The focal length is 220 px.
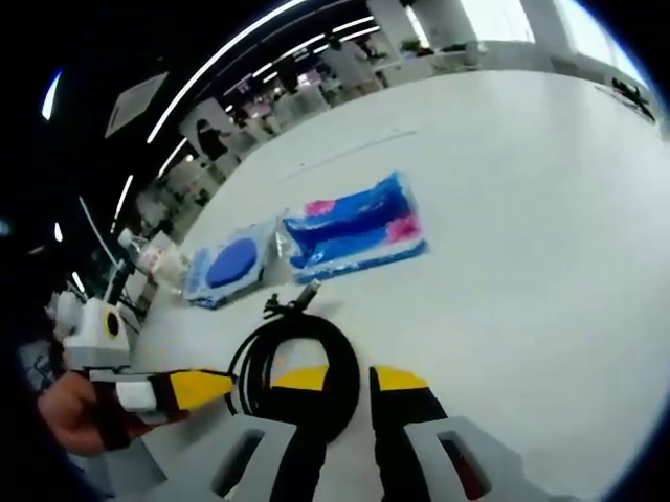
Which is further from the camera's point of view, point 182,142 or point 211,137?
point 182,142

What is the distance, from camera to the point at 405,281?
0.527 ft

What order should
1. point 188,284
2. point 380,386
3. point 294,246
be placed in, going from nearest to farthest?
point 380,386 → point 294,246 → point 188,284

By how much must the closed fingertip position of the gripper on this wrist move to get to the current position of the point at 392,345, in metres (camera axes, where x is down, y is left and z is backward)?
(0.000, -0.019, -0.008)

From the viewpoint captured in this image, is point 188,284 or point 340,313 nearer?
point 340,313

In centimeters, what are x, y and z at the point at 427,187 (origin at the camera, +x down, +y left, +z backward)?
(-7.7, -8.6, -21.1)

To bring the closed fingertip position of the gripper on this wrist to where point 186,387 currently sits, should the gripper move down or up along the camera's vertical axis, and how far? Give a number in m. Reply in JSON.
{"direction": "down", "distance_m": 0.030}

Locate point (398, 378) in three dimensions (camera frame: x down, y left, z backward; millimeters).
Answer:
(53, -24, -90)

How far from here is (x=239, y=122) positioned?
209.4cm

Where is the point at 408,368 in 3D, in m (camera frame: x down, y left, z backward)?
(0.066, -0.039, -0.122)

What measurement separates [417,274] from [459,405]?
98mm

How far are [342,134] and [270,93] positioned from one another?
3.123m

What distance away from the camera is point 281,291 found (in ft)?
0.709

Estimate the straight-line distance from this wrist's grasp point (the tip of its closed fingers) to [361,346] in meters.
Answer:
0.017

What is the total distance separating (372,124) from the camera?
0.408 m

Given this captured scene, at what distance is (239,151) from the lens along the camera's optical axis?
2332 mm

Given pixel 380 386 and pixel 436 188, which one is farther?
pixel 436 188

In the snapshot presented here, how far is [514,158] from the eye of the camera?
0.178 metres

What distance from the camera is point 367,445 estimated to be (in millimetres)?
100

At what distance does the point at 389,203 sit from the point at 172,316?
0.426m

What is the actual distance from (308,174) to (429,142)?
0.215m

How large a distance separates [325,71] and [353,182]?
3121mm

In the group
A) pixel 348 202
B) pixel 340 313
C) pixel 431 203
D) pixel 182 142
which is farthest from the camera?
pixel 182 142

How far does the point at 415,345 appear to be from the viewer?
0.129m

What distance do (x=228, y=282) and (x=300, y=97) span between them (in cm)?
225.9

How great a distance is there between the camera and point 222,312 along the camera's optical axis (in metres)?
0.243

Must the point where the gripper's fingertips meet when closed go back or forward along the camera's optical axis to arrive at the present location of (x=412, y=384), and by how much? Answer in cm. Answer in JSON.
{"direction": "back", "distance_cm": 4.4}
